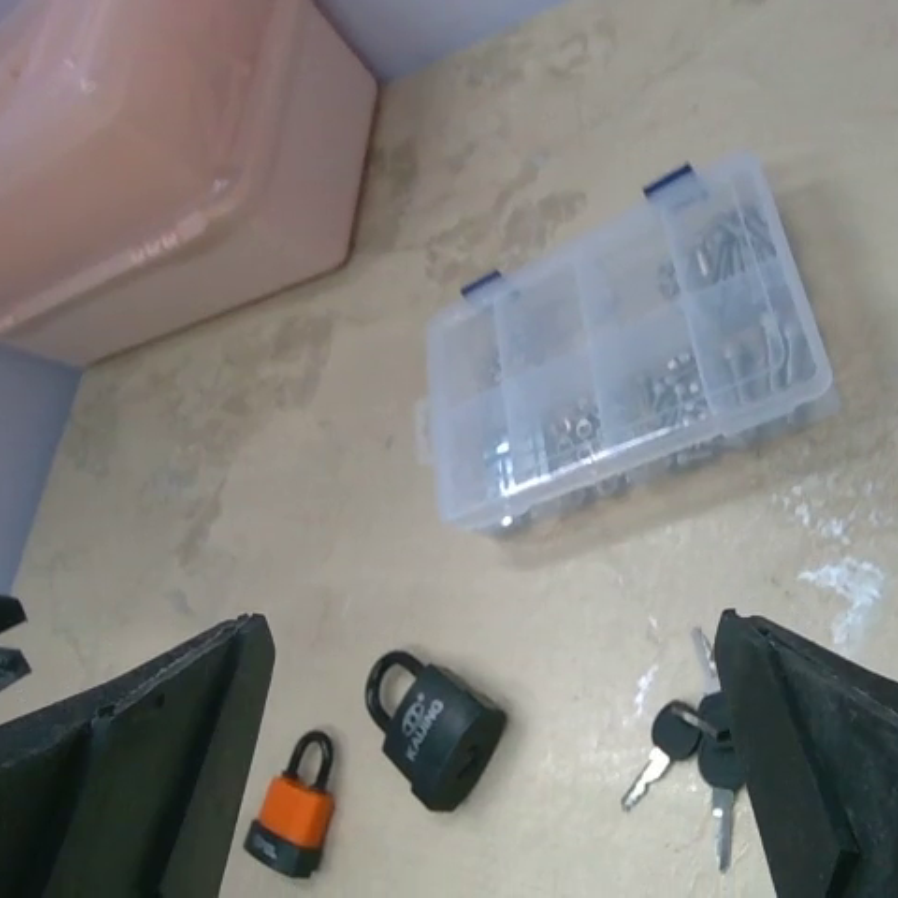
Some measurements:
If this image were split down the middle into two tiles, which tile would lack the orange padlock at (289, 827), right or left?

right

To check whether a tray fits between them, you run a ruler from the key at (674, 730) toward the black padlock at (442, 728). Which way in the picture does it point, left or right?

left

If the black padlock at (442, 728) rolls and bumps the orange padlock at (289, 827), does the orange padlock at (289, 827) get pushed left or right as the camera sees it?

left

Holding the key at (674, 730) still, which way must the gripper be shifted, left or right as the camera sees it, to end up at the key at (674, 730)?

right

